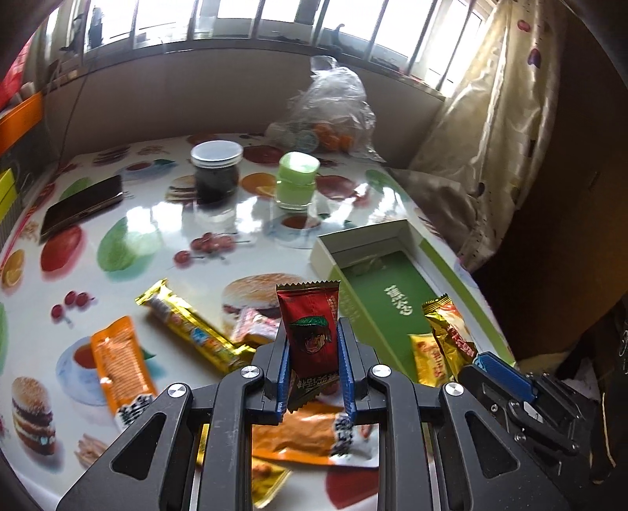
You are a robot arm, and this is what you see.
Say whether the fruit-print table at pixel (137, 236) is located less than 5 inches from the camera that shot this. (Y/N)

N

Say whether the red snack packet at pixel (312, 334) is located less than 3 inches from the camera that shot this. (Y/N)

N

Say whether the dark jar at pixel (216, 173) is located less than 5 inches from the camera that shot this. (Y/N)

N

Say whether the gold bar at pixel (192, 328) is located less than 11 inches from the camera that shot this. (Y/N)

Y

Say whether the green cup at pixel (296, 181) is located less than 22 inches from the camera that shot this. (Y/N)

Y

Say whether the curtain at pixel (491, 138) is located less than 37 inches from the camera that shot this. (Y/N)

Y

